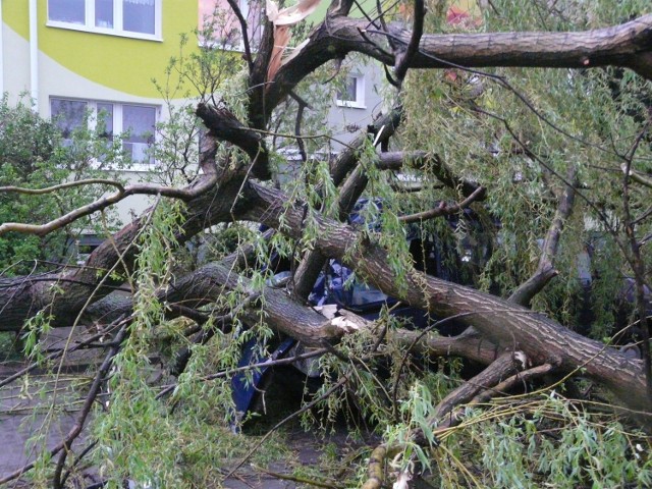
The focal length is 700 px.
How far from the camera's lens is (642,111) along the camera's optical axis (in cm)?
636

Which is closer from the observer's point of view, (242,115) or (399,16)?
(242,115)

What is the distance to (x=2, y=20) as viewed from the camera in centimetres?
1419

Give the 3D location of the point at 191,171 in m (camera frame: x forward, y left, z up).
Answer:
(10.13, 1.96, 1.06)

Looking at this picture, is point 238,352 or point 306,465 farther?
point 306,465

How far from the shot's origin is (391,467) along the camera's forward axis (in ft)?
9.96

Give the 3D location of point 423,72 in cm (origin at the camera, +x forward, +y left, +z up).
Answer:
(573, -80, 141)

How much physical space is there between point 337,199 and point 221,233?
167 cm

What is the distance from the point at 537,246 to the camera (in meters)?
5.79

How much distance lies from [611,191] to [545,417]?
9.33ft

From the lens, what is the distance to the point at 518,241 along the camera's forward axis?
589cm

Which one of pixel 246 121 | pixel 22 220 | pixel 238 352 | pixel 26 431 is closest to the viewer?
pixel 238 352

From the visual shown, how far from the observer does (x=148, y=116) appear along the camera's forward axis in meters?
16.0

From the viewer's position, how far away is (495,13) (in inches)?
235

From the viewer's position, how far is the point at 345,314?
530 centimetres

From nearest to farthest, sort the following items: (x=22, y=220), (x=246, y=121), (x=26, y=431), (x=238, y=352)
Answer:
(x=238, y=352), (x=246, y=121), (x=26, y=431), (x=22, y=220)

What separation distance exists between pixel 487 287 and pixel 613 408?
2.12m

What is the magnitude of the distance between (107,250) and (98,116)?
8.03m

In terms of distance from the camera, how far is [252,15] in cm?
1010

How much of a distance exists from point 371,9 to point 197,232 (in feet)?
8.02

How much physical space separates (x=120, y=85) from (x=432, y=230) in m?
11.2

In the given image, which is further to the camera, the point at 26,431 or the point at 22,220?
the point at 22,220

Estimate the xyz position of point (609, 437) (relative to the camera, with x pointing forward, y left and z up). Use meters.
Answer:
(3.37, -1.37, -0.93)
